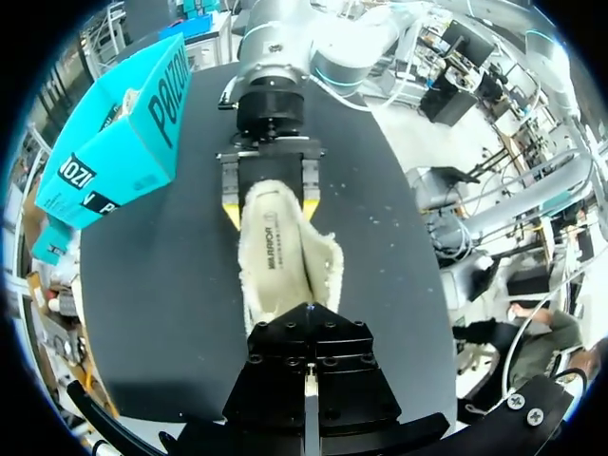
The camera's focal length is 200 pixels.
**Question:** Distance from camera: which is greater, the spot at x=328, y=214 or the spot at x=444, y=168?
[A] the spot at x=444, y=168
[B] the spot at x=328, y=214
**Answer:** [A]

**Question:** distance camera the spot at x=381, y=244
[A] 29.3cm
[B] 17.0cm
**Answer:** [A]

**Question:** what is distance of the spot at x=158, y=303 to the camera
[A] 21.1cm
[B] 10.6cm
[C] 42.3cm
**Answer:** [A]

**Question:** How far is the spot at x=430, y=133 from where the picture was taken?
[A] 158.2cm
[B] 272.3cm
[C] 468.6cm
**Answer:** [A]

